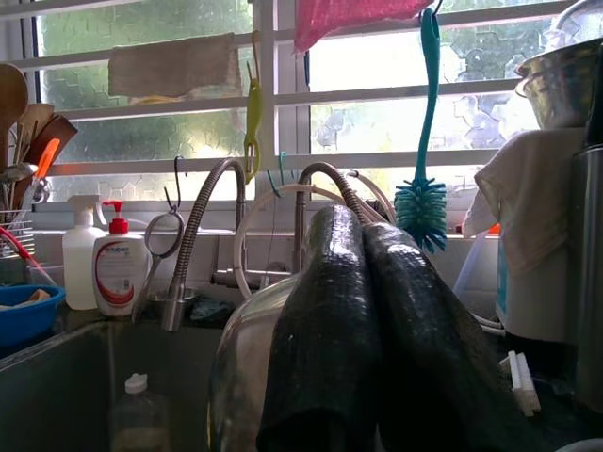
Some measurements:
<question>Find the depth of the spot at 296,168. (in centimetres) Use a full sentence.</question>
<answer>In camera coordinates, the spot at 296,168 has a depth of 60.7cm.</answer>
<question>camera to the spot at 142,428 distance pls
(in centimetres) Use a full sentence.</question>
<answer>From the viewpoint of this photo, the spot at 142,428 is 53.1cm away.</answer>
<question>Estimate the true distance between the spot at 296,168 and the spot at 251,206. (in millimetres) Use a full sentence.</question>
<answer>The distance of the spot at 296,168 from the spot at 251,206 is about 99mm.</answer>
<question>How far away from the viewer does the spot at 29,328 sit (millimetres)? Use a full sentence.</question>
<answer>The spot at 29,328 is at a depth of 498mm.</answer>
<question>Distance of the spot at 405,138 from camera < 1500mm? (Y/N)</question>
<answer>Y.</answer>
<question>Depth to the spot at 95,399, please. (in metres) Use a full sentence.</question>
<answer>Relative to the camera, the spot at 95,399 sits at a depth of 0.584m.</answer>
